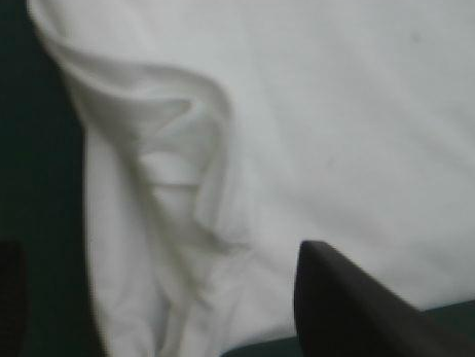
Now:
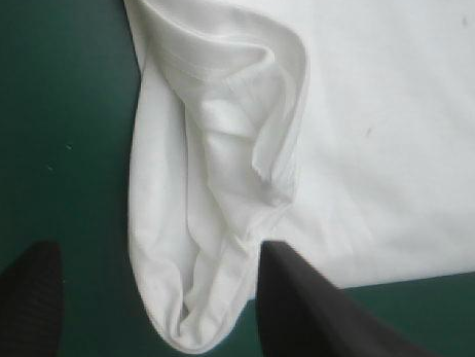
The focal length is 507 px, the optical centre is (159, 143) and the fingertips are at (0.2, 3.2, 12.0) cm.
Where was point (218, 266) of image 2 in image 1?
[186, 321]
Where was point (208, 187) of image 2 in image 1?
[167, 239]
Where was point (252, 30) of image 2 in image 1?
[172, 82]
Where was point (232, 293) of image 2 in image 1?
[203, 349]
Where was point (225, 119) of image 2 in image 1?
[167, 171]
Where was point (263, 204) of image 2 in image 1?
[220, 253]
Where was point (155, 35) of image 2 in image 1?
[85, 96]
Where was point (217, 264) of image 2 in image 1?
[184, 319]
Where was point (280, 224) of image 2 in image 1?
[249, 269]
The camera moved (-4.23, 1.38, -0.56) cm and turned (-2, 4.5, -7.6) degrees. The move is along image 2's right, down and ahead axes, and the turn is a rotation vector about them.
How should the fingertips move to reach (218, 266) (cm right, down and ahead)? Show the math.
Match in image 1: (186, 321)
Lens distortion: small
Without the rotation = (186, 321) rotated by (2, -4.5, 7.6) degrees = (124, 301)
Disparity in x = 124 - 218 = -94 px
Pixels from centre = 124 - 159 = -35 px
Depth = (focal length * move right - pixels from centre * move ahead) / disparity = (507 * (-4.23) - (-35) * (-0.56)) / (-94) = (-2144.61 - 19.6) / (-94) = -2164.21 / (-94) = 23.0 cm
Right of the camera = (x - centre x) * depth / focal length = (218 - 159) * 23.0 / 507 = 2.7 cm
Down from the camera = (y - centre y) * depth / focal length = (266 - 143) * 23.0 / 507 = 5.6 cm
From the fingertips = (right, down, depth) - fingertips = (2.7, 5.6, 23.0) - (0.2, 3.2, 12.0) = (2.5, 2.4, 11.0) cm
Is that point where the fingertips would close? no
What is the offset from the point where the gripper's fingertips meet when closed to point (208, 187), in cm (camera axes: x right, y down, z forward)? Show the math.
Match in image 1: (167, 239)
Lens distortion: small
Without the rotation = (167, 239) rotated by (2, -4.5, 7.6) degrees = (116, 219)
Disparity in x = 116 - 208 = -92 px
Pixels from centre = 116 - 159 = -43 px
Depth = (focal length * move right - pixels from centre * move ahead) / disparity = (507 * (-4.23) - (-43) * (-0.56)) / (-92) = (-2144.61 - 24.08) / (-92) = -2168.69 / (-92) = 23.6 cm
Right of the camera = (x - centre x) * depth / focal length = (208 - 159) * 23.6 / 507 = 2.3 cm
Down from the camera = (y - centre y) * depth / focal length = (187 - 143) * 23.6 / 507 = 2.0 cm
From the fingertips = (right, down, depth) - fingertips = (2.3, 2.0, 23.6) - (0.2, 3.2, 12.0) = (2.1, -1.2, 11.6) cm
Is that point where the fingertips would close? no
